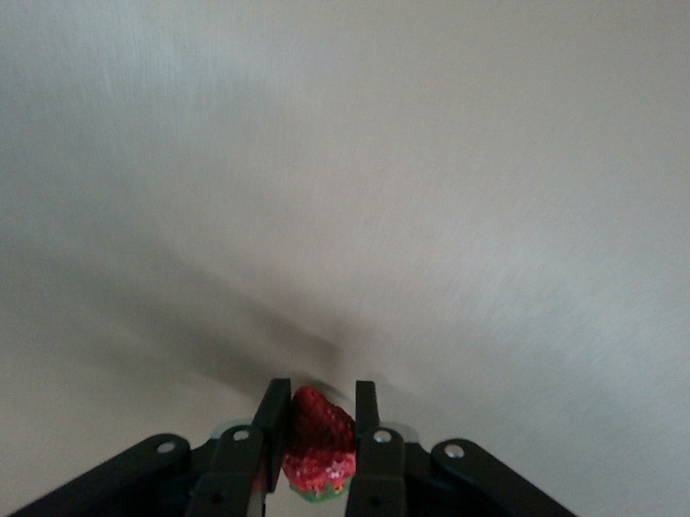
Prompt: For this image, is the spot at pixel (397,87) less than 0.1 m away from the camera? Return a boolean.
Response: false

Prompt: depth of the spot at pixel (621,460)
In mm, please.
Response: 185

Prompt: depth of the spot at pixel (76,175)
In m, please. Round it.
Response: 0.16

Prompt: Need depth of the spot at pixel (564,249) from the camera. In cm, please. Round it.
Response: 17

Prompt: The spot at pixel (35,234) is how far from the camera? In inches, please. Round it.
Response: 6

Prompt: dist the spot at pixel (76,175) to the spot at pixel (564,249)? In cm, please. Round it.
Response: 19

